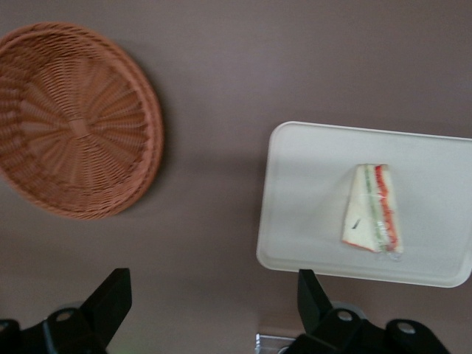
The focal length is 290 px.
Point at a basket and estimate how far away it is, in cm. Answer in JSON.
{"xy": [82, 130], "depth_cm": 46.8}
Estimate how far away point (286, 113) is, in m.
0.456
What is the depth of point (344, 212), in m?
0.492
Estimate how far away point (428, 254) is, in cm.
50.2
